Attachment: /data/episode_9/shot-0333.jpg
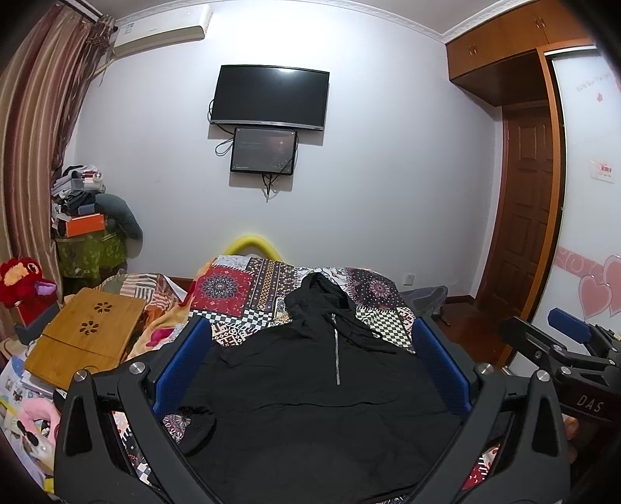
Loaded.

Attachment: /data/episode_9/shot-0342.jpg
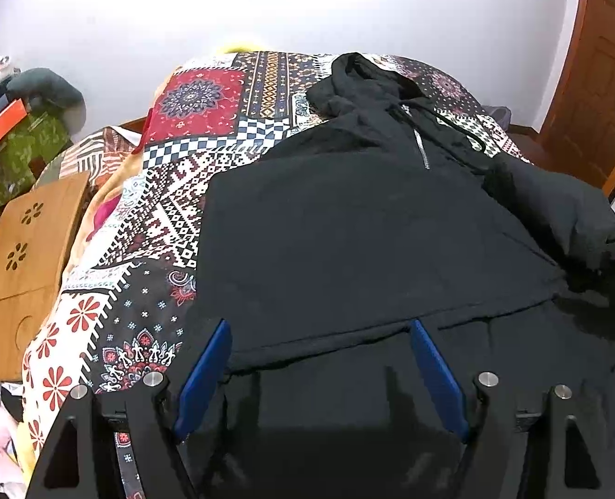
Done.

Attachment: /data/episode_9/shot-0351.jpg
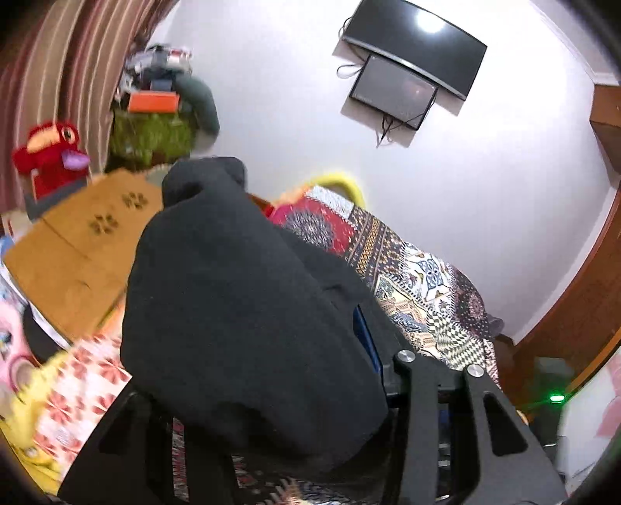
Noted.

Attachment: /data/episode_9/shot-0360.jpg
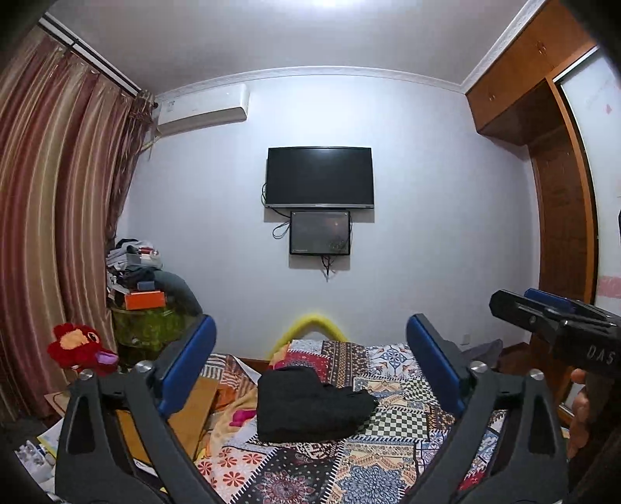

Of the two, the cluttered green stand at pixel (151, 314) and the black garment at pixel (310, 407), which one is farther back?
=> cluttered green stand
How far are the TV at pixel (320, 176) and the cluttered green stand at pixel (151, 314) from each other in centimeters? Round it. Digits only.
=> 143
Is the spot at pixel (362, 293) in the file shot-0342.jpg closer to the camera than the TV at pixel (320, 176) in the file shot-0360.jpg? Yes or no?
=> Yes
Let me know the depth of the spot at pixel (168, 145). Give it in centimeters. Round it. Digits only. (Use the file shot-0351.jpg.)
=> 109
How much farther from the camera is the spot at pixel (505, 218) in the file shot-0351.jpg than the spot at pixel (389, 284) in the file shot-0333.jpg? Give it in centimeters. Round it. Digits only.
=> 19
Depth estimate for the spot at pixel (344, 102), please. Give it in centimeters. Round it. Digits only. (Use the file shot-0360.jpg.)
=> 159
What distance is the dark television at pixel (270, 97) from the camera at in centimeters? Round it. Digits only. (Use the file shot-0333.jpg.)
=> 125
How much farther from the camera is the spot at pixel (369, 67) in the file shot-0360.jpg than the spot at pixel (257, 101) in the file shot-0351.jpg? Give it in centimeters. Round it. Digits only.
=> 36
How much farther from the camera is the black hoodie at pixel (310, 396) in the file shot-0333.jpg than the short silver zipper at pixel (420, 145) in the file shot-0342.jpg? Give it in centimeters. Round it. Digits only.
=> 6
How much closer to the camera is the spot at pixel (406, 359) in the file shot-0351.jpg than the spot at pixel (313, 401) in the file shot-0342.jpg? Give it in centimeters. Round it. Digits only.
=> 8
